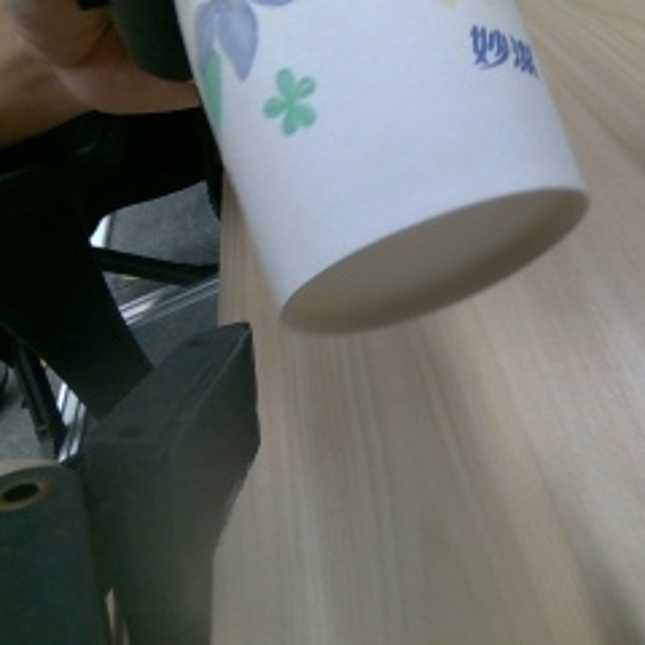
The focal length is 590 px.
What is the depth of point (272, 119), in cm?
7.8
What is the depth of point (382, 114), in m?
0.074
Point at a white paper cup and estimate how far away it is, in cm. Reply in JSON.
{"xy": [399, 162], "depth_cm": 7.4}
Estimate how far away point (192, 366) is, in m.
0.085
